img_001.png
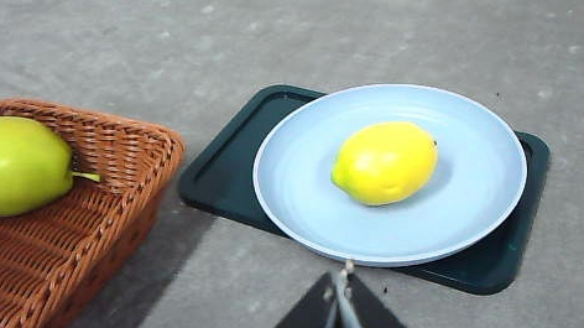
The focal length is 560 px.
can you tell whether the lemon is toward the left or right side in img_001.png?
right
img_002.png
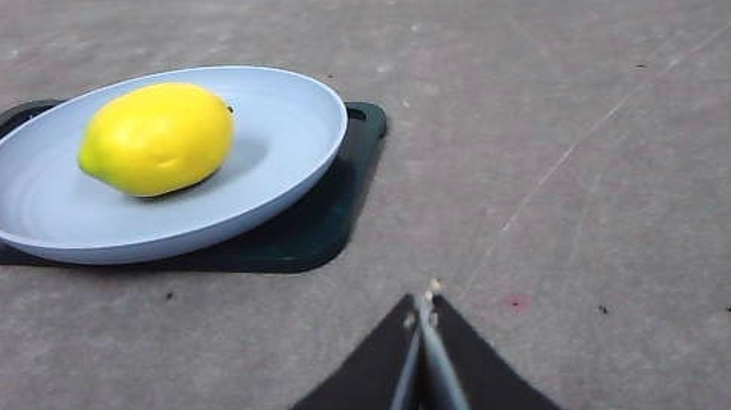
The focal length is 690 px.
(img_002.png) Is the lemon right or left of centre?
left
